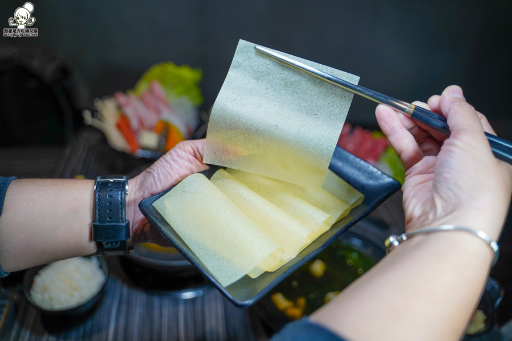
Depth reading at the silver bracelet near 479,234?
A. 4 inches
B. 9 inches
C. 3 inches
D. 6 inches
B. 9 inches
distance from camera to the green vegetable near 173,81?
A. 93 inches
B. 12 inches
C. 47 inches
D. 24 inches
D. 24 inches
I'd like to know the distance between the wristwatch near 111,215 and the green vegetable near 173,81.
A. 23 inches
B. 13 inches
B. 13 inches
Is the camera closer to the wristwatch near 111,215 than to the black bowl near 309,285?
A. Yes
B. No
A. Yes
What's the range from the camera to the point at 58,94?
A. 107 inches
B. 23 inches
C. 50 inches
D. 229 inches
B. 23 inches
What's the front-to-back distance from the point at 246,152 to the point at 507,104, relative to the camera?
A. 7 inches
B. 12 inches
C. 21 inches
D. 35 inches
B. 12 inches
